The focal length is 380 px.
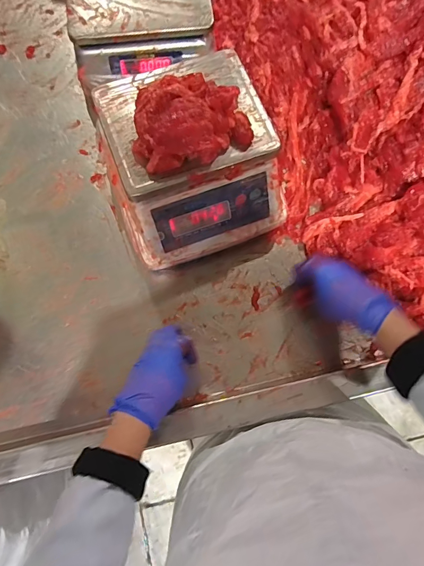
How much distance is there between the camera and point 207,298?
57.9 cm

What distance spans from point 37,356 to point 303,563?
47.1 cm

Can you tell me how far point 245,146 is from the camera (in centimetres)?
48.0

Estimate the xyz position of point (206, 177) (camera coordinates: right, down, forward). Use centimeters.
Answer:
(-0.7, -13.7, 48.7)

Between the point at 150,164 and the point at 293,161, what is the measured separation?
27.9 centimetres

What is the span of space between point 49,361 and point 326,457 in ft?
1.31

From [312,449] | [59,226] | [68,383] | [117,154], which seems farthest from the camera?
[59,226]

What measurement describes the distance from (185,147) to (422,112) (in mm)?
363

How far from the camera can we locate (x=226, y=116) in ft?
1.52

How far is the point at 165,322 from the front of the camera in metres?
0.57

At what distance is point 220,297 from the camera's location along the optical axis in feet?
1.91

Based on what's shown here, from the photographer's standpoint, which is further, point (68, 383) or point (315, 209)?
point (315, 209)

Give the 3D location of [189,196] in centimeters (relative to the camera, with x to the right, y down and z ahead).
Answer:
(-3.0, -11.4, 49.9)

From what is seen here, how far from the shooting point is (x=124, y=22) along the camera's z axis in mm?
567

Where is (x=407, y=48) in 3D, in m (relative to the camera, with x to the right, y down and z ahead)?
(0.295, -0.354, 0.565)

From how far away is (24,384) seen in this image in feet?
1.79

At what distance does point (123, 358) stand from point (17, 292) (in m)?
0.19

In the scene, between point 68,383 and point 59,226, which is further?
point 59,226

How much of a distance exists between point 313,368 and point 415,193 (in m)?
0.30

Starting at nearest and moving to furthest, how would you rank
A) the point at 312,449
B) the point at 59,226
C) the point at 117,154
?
the point at 312,449
the point at 117,154
the point at 59,226

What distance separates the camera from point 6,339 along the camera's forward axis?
56.3 cm

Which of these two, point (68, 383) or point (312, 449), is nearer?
point (312, 449)

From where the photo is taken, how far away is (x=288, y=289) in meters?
0.59
